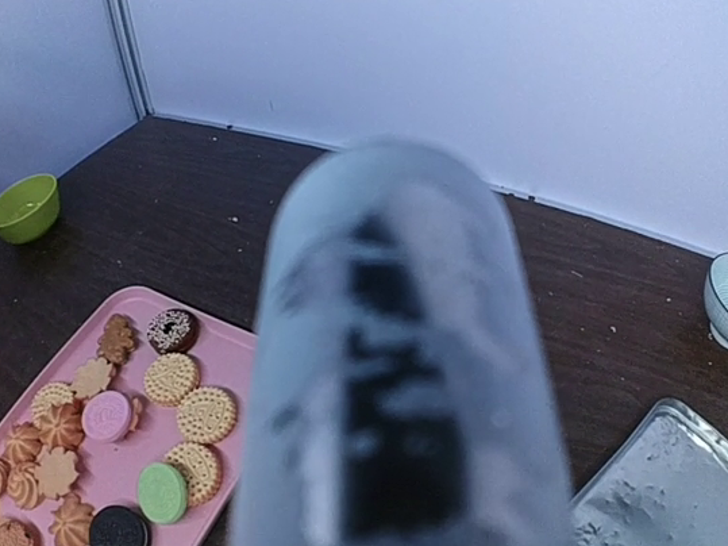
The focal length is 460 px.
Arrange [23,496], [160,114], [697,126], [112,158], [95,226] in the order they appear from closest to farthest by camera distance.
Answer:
[23,496]
[697,126]
[95,226]
[112,158]
[160,114]

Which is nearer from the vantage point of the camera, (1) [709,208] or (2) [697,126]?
(2) [697,126]

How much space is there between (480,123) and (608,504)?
16.66 inches

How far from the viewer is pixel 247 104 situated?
654 mm

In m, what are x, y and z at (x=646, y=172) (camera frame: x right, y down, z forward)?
(0.321, -0.113, 0.445)

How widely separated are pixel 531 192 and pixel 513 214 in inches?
2.44

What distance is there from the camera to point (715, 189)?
410mm

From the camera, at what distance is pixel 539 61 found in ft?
1.406

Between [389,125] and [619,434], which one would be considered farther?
[389,125]

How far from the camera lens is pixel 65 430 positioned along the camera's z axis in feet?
0.975

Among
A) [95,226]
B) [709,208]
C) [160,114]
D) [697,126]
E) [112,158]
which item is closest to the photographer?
[697,126]

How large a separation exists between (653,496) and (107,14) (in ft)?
3.158

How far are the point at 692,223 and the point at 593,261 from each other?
0.160m

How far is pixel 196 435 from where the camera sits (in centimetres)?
30.8

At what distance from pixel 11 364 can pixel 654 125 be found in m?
0.716

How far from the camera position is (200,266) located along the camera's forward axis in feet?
1.483

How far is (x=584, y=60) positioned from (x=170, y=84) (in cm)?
64.6

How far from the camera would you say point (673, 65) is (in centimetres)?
35.7

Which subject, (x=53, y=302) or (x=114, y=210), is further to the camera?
(x=114, y=210)

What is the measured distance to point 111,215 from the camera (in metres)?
0.525

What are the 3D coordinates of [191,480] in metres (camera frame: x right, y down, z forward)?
(-0.121, 0.144, 0.282)

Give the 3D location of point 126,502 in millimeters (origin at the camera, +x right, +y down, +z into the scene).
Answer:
(-174, 167, 275)

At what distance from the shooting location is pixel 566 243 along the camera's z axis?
0.461m
